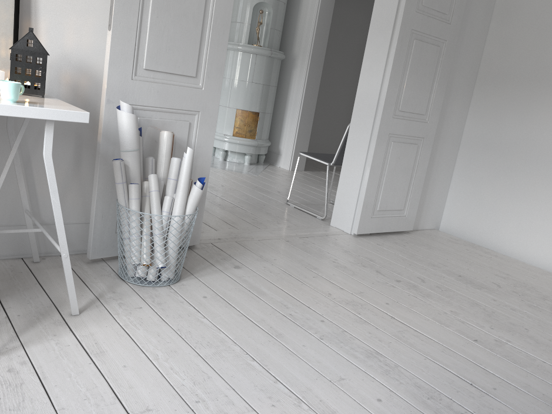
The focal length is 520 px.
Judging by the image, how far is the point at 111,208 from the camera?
98.1 inches

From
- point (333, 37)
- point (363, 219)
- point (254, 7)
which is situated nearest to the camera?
point (363, 219)

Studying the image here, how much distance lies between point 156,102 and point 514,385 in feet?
6.51

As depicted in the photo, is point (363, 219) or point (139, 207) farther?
point (363, 219)

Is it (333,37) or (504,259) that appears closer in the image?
(504,259)

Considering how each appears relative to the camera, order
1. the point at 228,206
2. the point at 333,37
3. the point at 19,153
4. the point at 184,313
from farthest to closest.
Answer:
the point at 333,37, the point at 228,206, the point at 19,153, the point at 184,313

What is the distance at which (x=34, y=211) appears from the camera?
95.3 inches

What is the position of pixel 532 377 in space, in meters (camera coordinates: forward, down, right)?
(2.13, 0.70, 1.05)

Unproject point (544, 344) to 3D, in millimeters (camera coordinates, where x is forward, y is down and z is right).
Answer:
(2475, 652, 1273)

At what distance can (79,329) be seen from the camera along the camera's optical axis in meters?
1.90

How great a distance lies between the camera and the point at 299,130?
6.19m

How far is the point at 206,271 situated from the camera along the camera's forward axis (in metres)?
2.65

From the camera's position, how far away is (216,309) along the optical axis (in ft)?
7.40

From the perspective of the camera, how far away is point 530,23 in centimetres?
392

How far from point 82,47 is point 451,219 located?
3.29 m

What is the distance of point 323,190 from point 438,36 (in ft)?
6.80

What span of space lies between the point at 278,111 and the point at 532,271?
3.64 m

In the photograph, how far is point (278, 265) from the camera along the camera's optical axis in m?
2.93

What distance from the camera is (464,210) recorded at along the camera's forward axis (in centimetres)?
437

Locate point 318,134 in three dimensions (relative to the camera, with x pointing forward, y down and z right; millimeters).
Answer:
(7502, -1038, 610)

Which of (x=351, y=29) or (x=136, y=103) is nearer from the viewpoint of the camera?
(x=136, y=103)

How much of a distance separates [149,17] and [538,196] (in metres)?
3.07

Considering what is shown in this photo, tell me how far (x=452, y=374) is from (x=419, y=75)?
2337 millimetres
